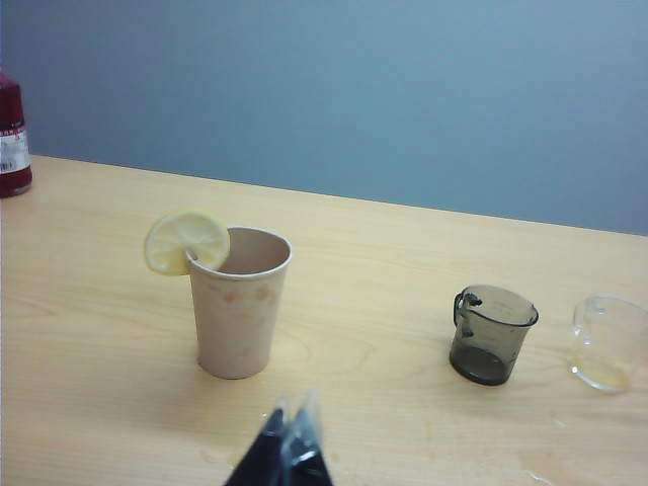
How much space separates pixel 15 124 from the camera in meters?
0.538

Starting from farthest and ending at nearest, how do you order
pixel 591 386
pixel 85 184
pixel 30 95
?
pixel 30 95
pixel 85 184
pixel 591 386

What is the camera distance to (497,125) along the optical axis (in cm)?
69.6

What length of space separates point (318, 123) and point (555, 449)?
1.760 ft

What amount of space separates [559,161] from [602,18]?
0.201 meters

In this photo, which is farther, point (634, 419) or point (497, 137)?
point (497, 137)

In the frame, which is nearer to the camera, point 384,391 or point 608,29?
point 384,391

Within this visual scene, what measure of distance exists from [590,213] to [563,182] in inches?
2.88

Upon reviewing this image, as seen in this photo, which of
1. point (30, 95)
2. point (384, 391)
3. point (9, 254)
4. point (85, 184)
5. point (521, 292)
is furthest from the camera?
point (30, 95)

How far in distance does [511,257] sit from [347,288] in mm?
254

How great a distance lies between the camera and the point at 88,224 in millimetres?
528

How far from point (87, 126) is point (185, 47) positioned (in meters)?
0.202

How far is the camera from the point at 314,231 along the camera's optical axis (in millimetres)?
595

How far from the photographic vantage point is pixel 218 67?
0.673m

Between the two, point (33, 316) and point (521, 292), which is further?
point (521, 292)

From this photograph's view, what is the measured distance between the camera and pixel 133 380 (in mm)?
323

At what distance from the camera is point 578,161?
71.4cm

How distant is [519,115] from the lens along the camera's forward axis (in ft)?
2.260

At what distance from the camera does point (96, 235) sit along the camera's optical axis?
50.7 centimetres

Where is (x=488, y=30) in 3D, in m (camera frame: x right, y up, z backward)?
(0.217, 0.297, -0.643)

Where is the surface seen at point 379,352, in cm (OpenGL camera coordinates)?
(3.9, -9.2, -38.7)

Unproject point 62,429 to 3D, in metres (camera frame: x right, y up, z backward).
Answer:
(-0.163, -0.112, -0.279)

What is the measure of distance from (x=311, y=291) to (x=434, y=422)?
184 mm
